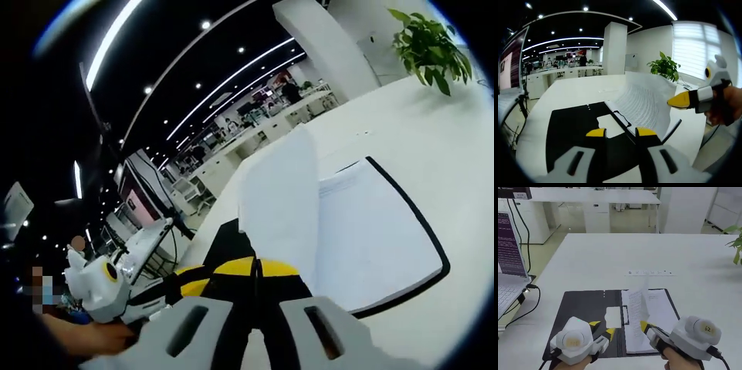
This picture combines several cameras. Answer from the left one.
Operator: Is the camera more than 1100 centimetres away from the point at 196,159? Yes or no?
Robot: no
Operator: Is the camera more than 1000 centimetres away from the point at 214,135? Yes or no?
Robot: no
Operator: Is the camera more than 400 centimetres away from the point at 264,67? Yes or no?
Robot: yes
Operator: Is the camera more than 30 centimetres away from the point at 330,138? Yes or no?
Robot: yes
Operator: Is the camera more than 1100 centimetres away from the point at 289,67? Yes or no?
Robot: no
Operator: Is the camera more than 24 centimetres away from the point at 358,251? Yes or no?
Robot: no
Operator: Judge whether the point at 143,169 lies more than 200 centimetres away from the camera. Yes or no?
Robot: yes
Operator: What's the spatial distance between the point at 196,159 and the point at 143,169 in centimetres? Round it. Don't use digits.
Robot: one hundred seventy-five centimetres
